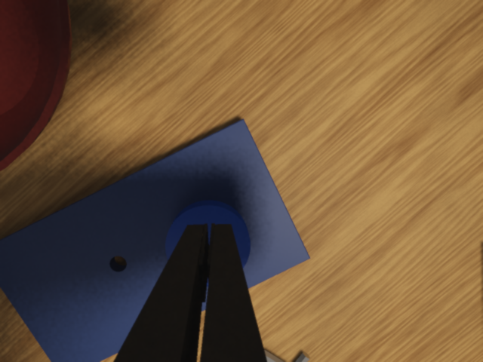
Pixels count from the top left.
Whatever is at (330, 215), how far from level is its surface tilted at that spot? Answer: 0°
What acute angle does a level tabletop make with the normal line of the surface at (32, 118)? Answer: 40°
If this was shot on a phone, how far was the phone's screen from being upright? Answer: 80°
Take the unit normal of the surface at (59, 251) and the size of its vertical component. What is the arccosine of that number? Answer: 0°
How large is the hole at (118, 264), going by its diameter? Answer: 0.009 metres
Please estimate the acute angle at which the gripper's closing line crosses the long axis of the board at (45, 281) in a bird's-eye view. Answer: 26°
